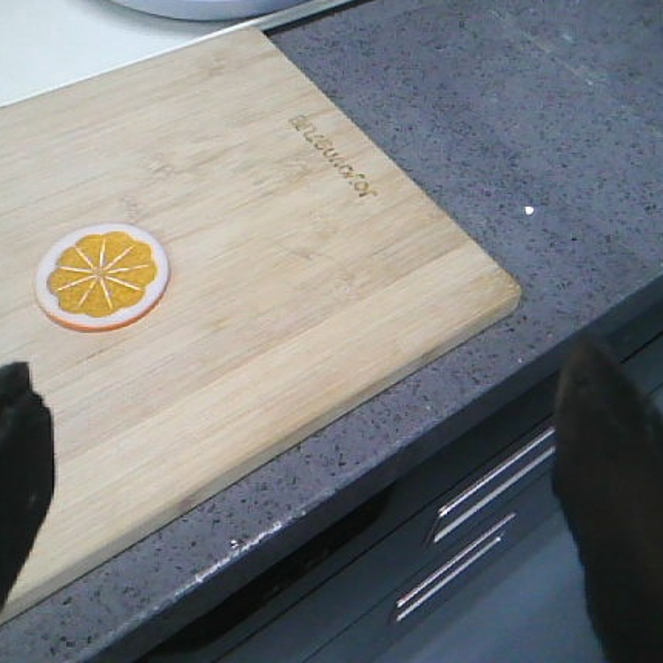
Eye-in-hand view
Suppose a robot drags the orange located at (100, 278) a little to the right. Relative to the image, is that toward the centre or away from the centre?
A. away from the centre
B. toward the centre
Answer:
B. toward the centre
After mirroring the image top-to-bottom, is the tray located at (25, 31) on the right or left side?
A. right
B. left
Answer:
B. left
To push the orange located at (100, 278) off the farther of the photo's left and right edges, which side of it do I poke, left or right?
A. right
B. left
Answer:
B. left
